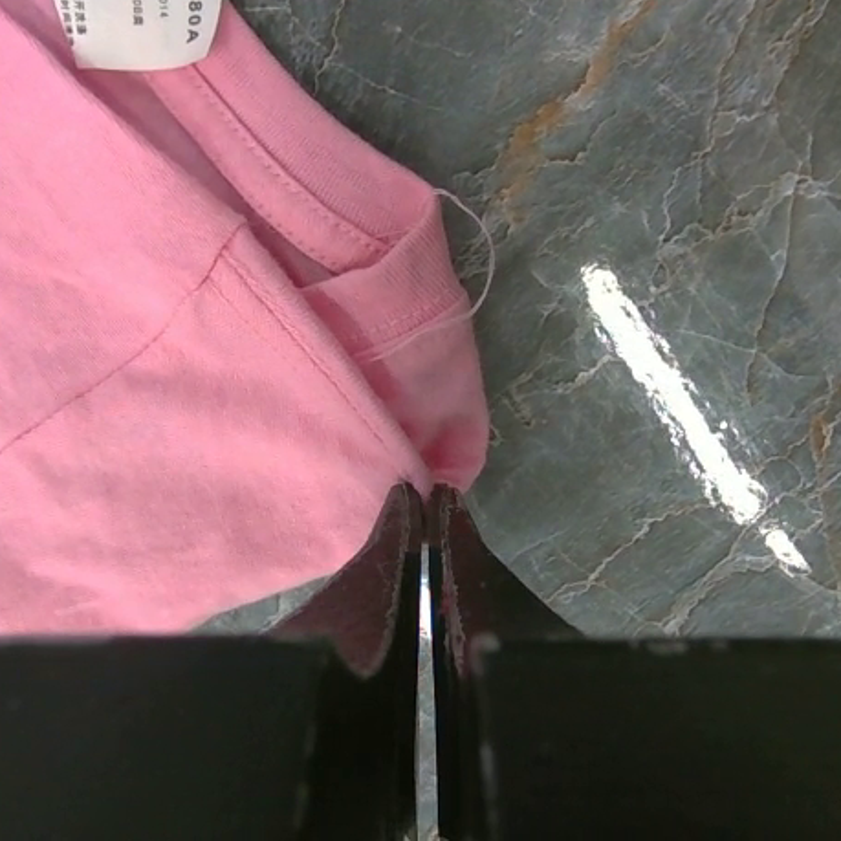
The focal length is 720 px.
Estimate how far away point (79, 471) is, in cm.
16.6
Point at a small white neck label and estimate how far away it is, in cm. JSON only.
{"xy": [131, 15], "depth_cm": 14.2}
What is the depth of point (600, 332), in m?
0.153
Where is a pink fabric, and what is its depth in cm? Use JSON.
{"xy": [134, 283], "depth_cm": 15.4}
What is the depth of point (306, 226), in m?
0.149
